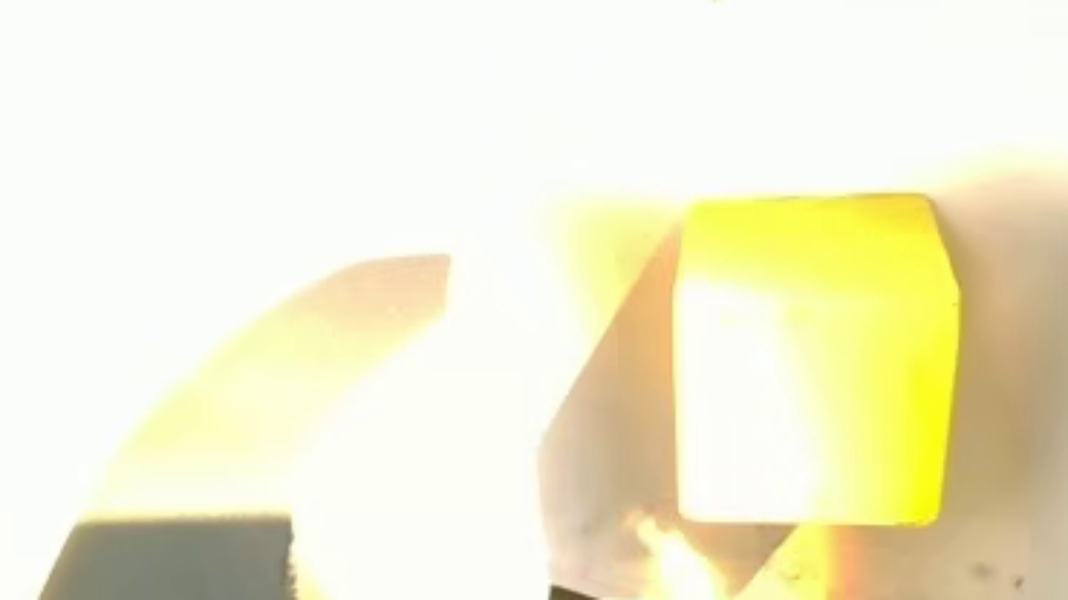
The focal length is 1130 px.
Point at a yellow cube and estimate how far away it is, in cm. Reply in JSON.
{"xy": [812, 301], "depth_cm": 16.1}
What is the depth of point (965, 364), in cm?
20.5
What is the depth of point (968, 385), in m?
0.207
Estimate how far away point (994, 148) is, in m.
0.184
